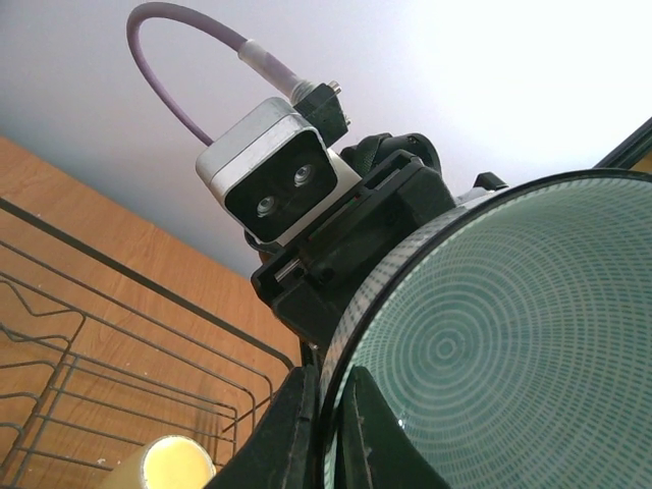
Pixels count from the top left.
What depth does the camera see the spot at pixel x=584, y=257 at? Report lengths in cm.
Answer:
11.2 cm
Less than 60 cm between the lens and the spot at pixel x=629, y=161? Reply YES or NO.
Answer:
NO
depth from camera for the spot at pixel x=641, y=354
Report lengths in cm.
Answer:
11.7 cm
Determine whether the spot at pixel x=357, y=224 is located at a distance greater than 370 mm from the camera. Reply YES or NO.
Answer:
NO
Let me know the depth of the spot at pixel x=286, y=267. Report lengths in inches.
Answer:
7.6 in
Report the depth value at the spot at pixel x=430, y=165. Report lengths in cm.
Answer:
27.6 cm
